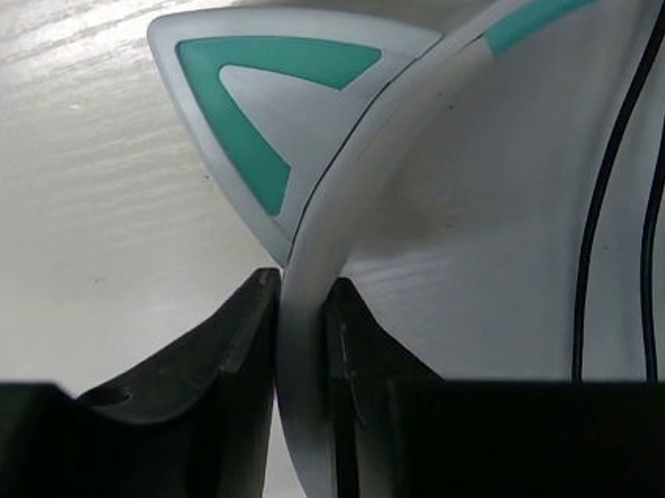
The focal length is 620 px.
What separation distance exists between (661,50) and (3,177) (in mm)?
172

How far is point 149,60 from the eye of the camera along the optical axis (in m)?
0.150

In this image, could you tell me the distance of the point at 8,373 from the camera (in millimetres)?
191

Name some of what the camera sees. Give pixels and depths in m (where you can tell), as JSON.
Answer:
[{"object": "white headband", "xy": [356, 150], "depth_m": 0.114}, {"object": "loose cable", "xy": [657, 186]}]

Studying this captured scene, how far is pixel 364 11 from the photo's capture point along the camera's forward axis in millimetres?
144

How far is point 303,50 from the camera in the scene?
111mm

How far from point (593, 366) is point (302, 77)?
0.421 feet

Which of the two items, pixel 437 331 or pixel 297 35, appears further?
pixel 437 331

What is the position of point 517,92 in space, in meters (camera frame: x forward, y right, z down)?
(0.151, 0.046, -0.039)

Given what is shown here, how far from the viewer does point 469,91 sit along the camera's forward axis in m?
0.151

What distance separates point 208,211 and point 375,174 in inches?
2.54

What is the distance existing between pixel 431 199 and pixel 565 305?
51 mm

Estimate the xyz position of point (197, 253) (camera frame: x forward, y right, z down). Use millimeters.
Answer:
(172, -38, 1)

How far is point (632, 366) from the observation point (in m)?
0.184

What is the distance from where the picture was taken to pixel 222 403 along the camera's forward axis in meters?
0.076

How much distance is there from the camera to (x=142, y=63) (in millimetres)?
150

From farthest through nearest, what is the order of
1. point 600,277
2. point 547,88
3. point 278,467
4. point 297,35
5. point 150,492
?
point 278,467, point 600,277, point 547,88, point 297,35, point 150,492

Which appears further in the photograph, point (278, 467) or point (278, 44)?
point (278, 467)
